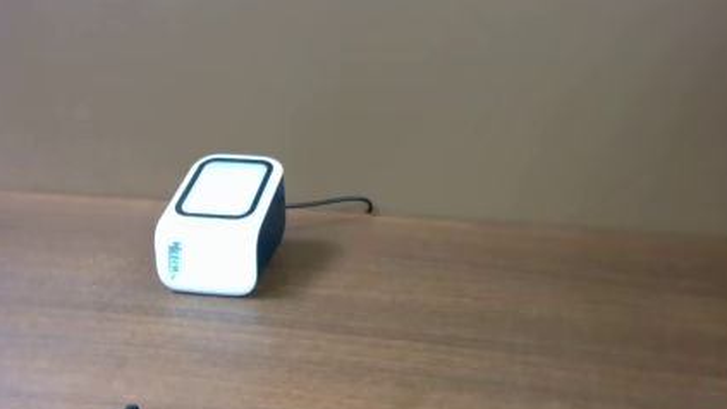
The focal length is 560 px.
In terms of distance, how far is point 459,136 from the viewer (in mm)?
592

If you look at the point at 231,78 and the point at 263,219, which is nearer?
the point at 263,219

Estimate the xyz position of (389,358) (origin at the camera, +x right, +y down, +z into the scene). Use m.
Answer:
(0.020, 0.112, 0.402)

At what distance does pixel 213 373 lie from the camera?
39.3cm

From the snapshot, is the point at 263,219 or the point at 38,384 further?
the point at 263,219

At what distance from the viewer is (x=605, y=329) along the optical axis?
424mm

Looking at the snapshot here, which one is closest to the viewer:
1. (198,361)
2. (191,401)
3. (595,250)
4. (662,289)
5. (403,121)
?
(191,401)

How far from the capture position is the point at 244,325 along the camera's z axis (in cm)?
44.6

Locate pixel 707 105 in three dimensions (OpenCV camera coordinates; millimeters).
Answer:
(342, -99, 527)

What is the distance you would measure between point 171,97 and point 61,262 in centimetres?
20.8

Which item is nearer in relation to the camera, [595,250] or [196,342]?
[196,342]

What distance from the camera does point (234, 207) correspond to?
0.49 m

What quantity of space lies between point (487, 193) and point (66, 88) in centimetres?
48.5

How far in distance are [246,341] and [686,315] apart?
35.9 cm

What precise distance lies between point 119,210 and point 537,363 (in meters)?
0.50

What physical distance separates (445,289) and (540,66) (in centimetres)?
24.4

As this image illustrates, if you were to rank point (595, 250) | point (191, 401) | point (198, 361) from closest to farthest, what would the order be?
point (191, 401) < point (198, 361) < point (595, 250)

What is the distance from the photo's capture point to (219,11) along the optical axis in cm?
59.4

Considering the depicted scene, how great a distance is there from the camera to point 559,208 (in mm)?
600

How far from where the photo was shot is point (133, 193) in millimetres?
700

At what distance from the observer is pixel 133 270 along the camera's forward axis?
1.754 ft

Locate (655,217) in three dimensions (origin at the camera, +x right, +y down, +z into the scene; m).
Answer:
(0.321, 0.014, 0.582)

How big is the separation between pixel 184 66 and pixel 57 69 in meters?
0.15
